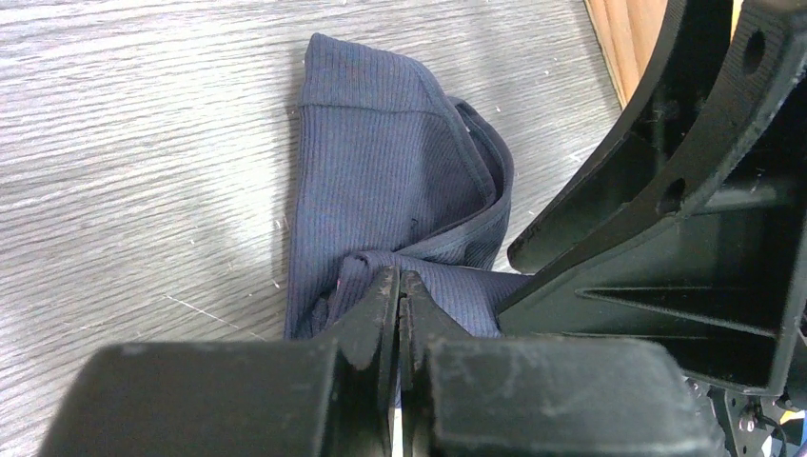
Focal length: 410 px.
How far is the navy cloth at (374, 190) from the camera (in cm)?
16.9
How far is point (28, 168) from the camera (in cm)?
11.6
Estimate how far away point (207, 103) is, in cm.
14.0
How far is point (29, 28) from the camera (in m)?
0.118
